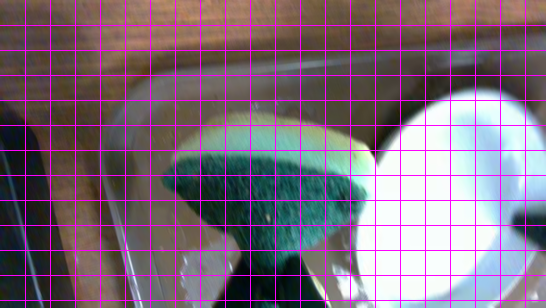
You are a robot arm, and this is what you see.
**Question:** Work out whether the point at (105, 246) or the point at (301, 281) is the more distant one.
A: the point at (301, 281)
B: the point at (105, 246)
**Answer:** B

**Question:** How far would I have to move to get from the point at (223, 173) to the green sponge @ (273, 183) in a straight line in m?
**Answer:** 0.015 metres

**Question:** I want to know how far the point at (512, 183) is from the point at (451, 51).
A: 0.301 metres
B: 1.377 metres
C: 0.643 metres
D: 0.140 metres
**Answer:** D

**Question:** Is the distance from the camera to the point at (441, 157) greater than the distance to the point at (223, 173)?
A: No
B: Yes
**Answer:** B

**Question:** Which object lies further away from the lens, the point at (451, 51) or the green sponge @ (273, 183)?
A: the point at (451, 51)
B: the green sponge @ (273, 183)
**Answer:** A

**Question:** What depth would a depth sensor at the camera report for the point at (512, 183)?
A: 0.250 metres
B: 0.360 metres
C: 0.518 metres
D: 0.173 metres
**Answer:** A

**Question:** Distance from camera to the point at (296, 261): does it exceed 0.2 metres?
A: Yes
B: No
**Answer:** B

